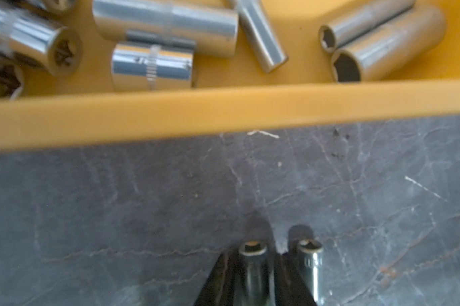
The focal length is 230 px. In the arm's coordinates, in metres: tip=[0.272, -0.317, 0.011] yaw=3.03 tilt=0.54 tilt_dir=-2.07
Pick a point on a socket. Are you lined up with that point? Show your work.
Socket: pixel (254, 274)
Spot straight below the gripper: (253, 262)
Error right in the image ~ -0.001 m
Error up in the image ~ -0.002 m
Image right, in the arm's axes = (cos(yaw), sin(yaw)) = (cos(3.03), sin(3.03)) = (-0.994, 0.111)
Image up, in the arm's axes = (-sin(yaw), cos(yaw)) = (-0.111, -0.994)
Move = error right * image right + error up * image up = -0.001 * (-0.994, 0.111) + (-0.002) * (-0.111, -0.994) = (0.001, 0.002) m
Target = tip + move = (0.272, -0.317) + (0.001, 0.002) = (0.273, -0.315) m
Distance to move = sqrt(0.001**2 + 0.002**2) = 0.002 m
Lined up (within 0.02 m)? 0.002 < 0.02, so yes
